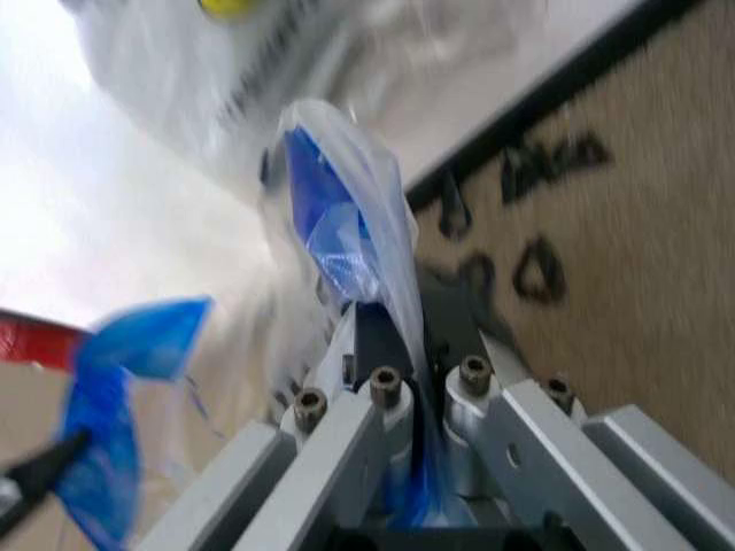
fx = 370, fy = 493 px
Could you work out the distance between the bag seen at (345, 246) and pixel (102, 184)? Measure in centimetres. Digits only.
52.6
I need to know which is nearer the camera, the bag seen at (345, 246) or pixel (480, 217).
bag seen at (345, 246)
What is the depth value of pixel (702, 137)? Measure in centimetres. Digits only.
36.4
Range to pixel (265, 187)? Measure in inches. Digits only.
16.3
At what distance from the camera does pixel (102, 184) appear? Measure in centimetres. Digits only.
50.2
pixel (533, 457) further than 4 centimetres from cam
Yes
